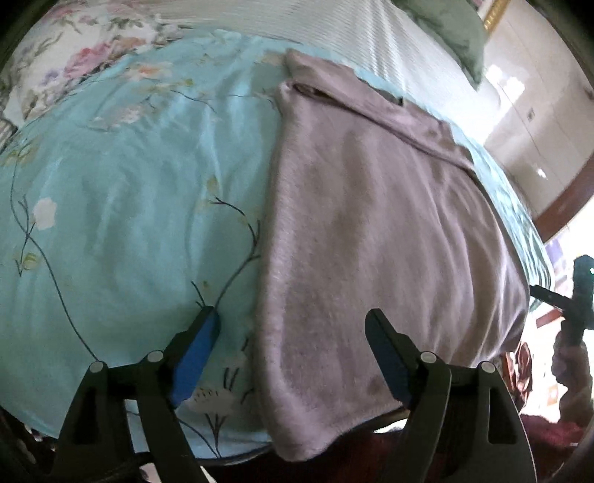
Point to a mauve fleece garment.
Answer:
[371, 230]

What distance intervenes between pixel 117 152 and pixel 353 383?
261mm

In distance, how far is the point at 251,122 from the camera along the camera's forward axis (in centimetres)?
21.2

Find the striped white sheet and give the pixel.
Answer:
(390, 44)

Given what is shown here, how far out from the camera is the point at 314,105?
0.884 feet

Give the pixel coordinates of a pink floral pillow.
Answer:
(85, 55)

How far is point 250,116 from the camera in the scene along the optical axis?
0.218 metres

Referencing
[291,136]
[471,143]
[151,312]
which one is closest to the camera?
[151,312]

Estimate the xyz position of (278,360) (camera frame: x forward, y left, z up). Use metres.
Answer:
(0.111, 0.007, -0.059)

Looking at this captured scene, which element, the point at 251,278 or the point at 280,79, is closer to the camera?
the point at 251,278

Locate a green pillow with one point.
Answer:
(452, 33)

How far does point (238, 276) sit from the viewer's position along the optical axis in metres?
0.134

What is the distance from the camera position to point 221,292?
127 mm

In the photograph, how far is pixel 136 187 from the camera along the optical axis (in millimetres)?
140

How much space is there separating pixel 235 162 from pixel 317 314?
135mm

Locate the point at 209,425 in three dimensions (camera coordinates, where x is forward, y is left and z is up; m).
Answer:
(0.090, 0.045, -0.095)

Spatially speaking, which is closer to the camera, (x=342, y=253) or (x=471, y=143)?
(x=342, y=253)

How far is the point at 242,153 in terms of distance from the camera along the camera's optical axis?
18.4 cm

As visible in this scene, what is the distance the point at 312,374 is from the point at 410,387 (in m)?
0.065

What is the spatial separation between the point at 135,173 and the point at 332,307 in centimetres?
18.0

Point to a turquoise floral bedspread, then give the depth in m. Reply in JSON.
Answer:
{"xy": [123, 193], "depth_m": 0.134}

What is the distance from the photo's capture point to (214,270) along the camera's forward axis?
132 mm
